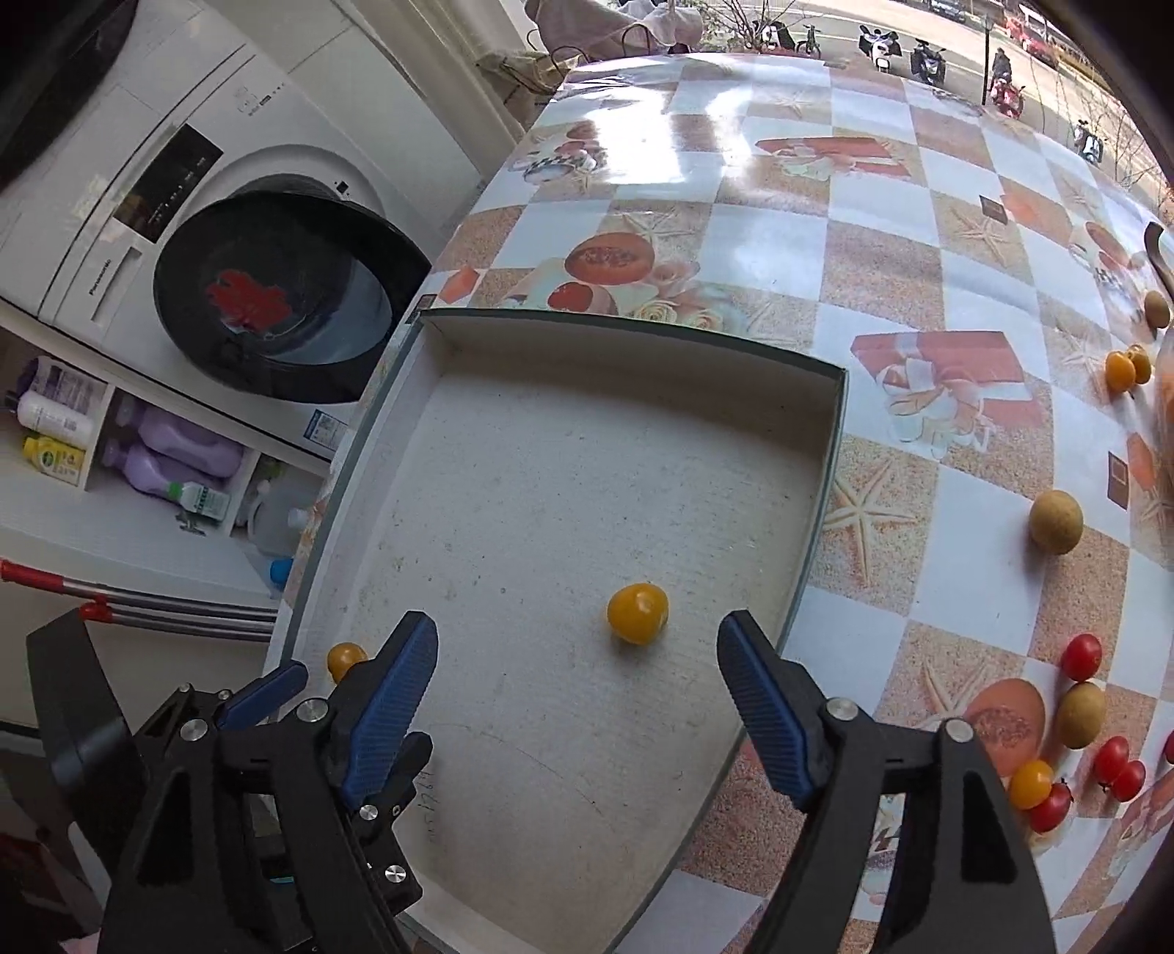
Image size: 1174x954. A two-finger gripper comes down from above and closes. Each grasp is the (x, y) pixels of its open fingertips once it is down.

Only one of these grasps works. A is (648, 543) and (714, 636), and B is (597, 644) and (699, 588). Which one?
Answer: B

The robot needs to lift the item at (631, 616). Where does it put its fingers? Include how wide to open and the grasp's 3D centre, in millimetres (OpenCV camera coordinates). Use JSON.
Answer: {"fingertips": [[636, 670], [653, 556]], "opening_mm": 44, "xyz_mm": [26, 41, 163]}

